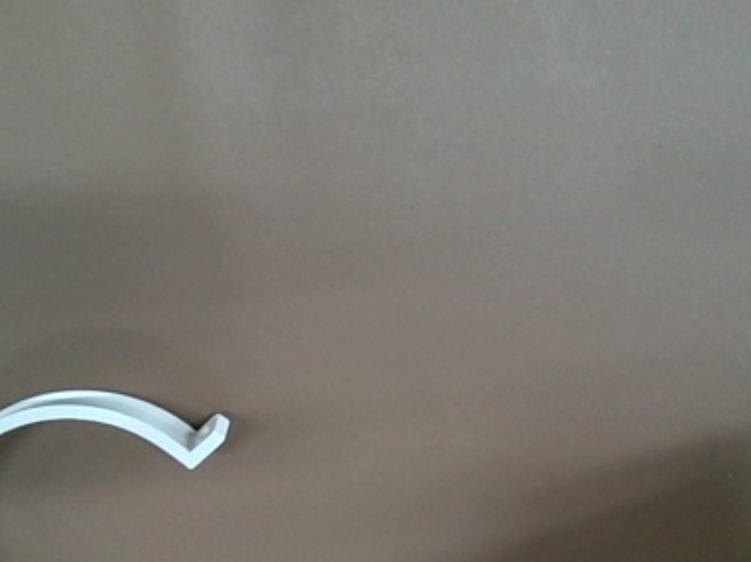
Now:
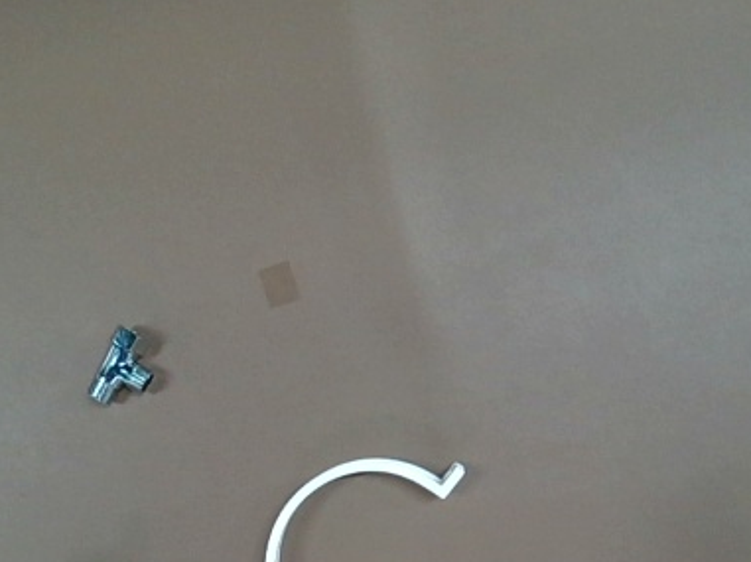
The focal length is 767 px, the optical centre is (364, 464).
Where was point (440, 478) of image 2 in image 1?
[193, 437]
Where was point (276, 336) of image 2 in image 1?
out of view
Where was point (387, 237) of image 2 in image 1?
[144, 38]
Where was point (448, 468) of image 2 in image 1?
[207, 420]
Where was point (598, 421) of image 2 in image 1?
[426, 381]
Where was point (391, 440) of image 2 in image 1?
[127, 367]
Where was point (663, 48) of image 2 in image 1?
out of view
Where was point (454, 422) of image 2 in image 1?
[223, 355]
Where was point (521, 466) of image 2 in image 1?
[311, 426]
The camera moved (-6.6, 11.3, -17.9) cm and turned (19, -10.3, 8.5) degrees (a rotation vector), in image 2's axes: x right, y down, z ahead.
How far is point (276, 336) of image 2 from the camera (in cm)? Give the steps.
In image 1: out of view, so can't triangulate
Depth by eye: about 57.1 cm
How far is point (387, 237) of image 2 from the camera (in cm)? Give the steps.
In image 1: (144, 38)
Lens distortion: small
Corrected for the turn = (144, 38) rotated by (-19, 10.3, -8.5) degrees = (269, 358)
Shift in y = 358 - 237 = 121 px
Pixels from centre = 358 - 464 = -106 px
Depth = (focal length * move down - pixels from centre * move ahead) / shift = (767 * 11.3 - (-106) * (-17.9)) / 121 = (8667.1 - 1897.4) / 121 = 6769.7 / 121 = 55.9 cm
